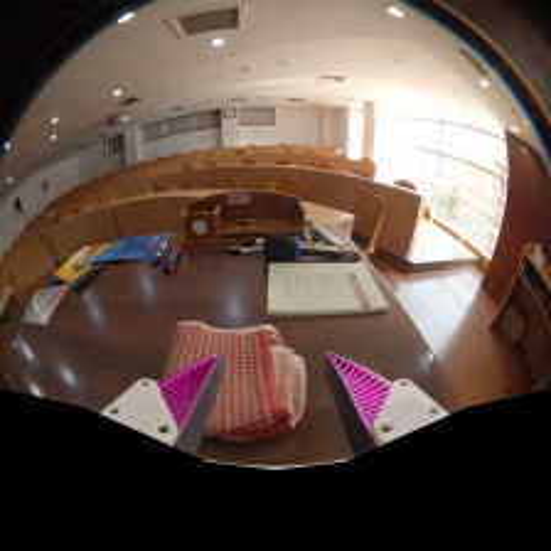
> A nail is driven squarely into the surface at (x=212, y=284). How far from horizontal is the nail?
90°
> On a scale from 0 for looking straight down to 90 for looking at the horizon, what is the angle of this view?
55°
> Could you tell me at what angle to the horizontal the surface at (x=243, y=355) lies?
3°
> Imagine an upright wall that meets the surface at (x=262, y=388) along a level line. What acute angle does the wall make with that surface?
49°
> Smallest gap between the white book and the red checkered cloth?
6.1 centimeters
